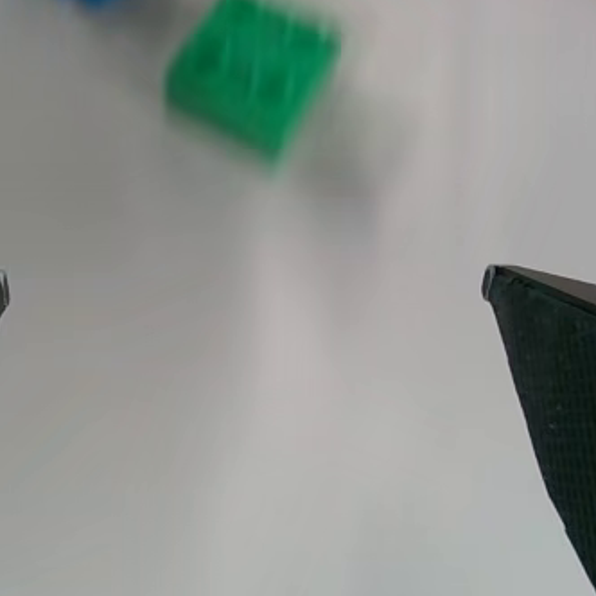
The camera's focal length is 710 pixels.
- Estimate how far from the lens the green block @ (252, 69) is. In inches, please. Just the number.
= 6.6
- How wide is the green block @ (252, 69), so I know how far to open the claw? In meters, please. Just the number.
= 0.034
